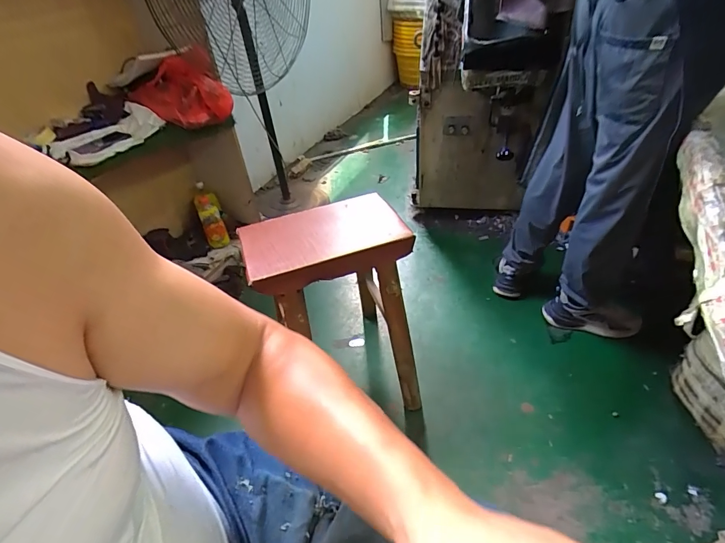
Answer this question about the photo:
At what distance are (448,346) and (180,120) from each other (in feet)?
3.76

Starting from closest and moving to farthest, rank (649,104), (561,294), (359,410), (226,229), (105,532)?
(105,532)
(359,410)
(649,104)
(561,294)
(226,229)

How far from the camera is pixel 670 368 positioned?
1117 mm

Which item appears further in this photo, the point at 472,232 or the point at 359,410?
the point at 472,232

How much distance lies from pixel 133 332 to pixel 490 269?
145.9cm

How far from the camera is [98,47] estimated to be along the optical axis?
4.198 ft

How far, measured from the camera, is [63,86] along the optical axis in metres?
1.31

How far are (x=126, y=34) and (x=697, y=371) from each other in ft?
6.34

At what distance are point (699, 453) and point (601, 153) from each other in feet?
2.54

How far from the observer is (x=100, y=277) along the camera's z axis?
0.685 ft

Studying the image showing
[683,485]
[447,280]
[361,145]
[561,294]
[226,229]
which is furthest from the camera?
[361,145]

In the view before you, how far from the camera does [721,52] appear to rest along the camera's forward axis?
698mm

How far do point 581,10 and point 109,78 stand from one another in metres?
1.44

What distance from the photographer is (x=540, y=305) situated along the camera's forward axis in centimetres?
133.6

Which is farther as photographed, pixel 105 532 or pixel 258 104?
pixel 258 104

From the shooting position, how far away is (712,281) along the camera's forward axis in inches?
18.95

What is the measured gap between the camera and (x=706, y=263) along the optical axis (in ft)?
1.67

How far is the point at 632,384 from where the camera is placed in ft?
3.66

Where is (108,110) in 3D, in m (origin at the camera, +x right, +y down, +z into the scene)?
(-0.871, -0.553, 1.334)

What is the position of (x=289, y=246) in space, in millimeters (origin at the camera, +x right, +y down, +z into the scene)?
(-166, -56, 878)

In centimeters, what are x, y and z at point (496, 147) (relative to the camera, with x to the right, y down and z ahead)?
(53.3, -49.3, 154.7)

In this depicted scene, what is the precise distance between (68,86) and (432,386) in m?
1.55

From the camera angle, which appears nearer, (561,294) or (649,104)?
(649,104)
